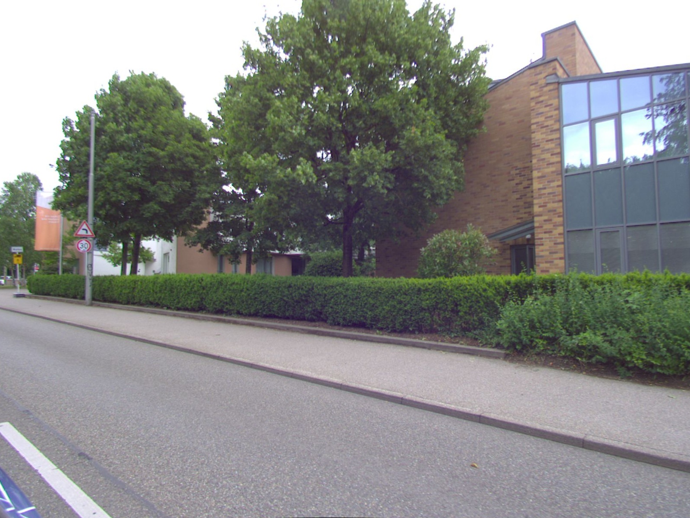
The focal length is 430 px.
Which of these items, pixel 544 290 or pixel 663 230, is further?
pixel 663 230

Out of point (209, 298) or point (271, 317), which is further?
point (209, 298)

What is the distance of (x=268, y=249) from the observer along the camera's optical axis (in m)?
26.4

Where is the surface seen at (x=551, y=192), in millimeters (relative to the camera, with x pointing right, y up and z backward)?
(5890, 1855, -12464)

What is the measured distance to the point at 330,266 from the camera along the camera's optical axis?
19741mm

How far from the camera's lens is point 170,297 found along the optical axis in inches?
610

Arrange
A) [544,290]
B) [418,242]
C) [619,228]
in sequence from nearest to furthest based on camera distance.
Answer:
[544,290] < [619,228] < [418,242]

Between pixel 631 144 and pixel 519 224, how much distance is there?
13.3ft

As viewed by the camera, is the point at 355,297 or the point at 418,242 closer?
the point at 355,297

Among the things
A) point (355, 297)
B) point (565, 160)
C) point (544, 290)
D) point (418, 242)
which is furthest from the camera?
point (418, 242)

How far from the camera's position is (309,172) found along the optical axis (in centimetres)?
1069

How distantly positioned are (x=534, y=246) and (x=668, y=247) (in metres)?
4.06

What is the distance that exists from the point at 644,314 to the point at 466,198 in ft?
32.1

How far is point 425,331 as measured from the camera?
31.2ft

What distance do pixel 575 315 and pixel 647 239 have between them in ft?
18.3

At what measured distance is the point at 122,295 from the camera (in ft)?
59.9

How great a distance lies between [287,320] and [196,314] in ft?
13.9

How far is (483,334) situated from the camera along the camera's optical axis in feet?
27.4

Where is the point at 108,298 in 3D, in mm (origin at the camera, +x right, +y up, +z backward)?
(-10783, -1775, -19332)

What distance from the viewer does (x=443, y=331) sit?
29.2 feet

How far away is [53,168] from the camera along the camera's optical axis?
68.8ft

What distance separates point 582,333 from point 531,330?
0.76 meters

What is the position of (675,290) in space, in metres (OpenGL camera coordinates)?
(5.38, -0.49, -7.16)
